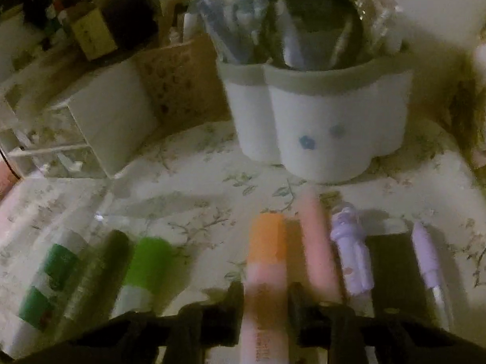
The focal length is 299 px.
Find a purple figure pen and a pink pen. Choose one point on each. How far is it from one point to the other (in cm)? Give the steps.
Purple figure pen: at (352, 254), depth: about 16.1 cm
Pink pen: at (317, 242), depth: about 17.4 cm
Offset in the image plane: about 1.9 cm
Depth offset = 17.4 - 16.1 = 1.3 cm
Total distance = sqrt(offset in the image plane^2 + depth offset^2) = sqrt(1.9^2 + 1.3^2) = 2.3 cm
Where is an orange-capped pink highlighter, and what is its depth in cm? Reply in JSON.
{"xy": [266, 254], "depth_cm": 15.5}
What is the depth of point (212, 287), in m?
0.18
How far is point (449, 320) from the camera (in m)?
0.14
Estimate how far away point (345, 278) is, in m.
0.16
